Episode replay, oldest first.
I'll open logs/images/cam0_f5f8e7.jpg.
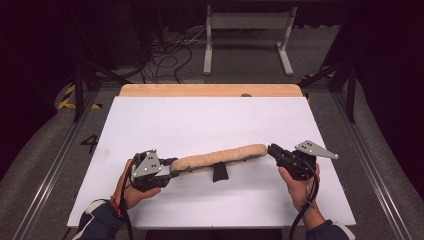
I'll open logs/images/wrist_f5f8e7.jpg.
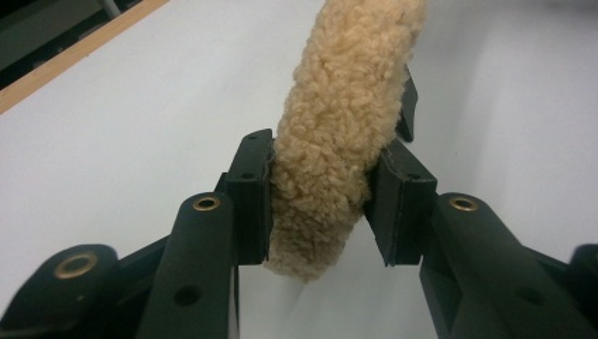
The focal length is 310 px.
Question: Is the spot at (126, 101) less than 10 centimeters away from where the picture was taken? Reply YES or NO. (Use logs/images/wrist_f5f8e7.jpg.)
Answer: NO

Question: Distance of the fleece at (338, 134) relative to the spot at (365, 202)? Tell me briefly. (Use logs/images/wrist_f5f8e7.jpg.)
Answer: About 2.5 centimeters.

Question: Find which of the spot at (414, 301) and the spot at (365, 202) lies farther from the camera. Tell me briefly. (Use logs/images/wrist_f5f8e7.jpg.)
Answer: The spot at (414, 301), by depth.

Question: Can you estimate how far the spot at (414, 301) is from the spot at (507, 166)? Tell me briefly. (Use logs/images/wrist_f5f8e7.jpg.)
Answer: approx 11.0 centimeters

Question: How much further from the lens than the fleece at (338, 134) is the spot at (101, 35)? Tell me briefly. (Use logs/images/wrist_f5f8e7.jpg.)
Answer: Something like 30.6 centimeters.

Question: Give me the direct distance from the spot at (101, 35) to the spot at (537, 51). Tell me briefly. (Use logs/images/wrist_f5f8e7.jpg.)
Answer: Approximately 49.4 centimeters.

